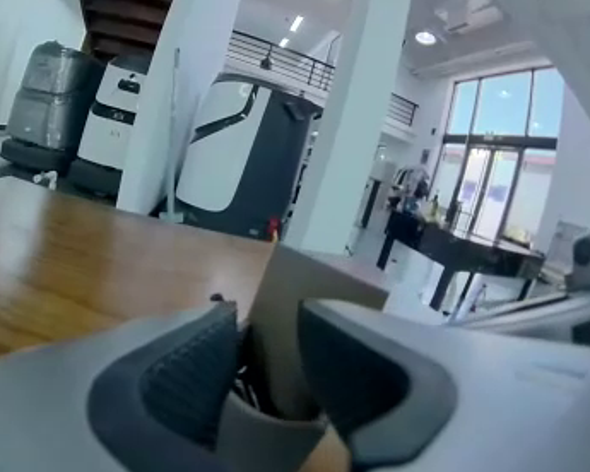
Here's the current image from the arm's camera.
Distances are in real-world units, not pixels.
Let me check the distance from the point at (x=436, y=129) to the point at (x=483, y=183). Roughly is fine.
That's roughly 2.1 m.
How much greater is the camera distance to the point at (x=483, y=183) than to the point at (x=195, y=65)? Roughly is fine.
Just about 4.5 m.
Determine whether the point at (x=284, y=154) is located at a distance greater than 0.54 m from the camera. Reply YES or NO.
YES.
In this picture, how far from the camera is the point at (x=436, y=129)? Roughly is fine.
It's roughly 6.7 m from the lens.
